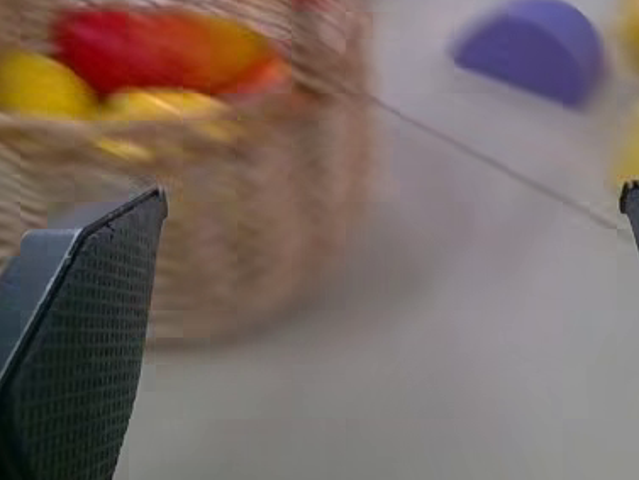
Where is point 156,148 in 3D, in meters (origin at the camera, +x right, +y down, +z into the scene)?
(-0.044, -0.025, 0.183)

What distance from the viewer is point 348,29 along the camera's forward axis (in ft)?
0.658

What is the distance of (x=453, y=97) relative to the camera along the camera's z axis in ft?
1.340

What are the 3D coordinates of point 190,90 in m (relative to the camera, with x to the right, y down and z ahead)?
(-0.063, -0.074, 0.326)

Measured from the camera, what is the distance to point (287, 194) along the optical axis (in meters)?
0.214

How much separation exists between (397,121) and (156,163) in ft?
0.738

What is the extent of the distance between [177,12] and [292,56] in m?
0.175

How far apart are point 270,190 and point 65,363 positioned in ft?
0.464

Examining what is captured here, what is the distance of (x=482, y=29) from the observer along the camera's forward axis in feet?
1.340

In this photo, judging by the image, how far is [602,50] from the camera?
0.408 metres

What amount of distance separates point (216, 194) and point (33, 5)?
0.595ft

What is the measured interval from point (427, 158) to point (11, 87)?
8.13 inches

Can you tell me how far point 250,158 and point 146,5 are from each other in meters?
0.189

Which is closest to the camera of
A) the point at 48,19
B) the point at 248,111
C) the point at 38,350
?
the point at 38,350

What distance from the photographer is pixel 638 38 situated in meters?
0.419

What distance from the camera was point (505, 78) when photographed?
0.419 metres

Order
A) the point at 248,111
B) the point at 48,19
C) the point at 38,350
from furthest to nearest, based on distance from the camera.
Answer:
the point at 48,19, the point at 248,111, the point at 38,350

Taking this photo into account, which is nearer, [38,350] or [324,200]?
[38,350]

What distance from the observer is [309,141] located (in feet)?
0.684

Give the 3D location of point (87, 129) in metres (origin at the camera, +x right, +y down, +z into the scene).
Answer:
(-0.062, -0.030, 0.179)

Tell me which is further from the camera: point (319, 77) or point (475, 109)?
point (475, 109)

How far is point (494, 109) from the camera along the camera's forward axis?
0.399 metres

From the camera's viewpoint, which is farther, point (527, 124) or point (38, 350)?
point (527, 124)
